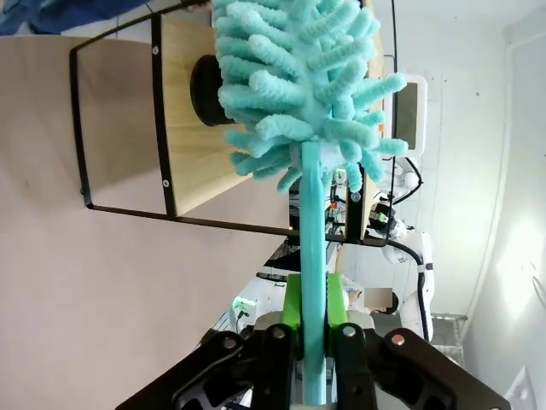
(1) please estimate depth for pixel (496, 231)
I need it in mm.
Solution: approx. 3068 millimeters
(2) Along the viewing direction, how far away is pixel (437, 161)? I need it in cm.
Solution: approx. 319.9 centimeters
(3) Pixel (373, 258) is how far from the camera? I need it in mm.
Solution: approx. 4015 millimeters
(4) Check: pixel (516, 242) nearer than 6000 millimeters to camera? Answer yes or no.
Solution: yes
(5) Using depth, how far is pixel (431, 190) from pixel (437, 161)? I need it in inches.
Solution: approx. 13.9 inches
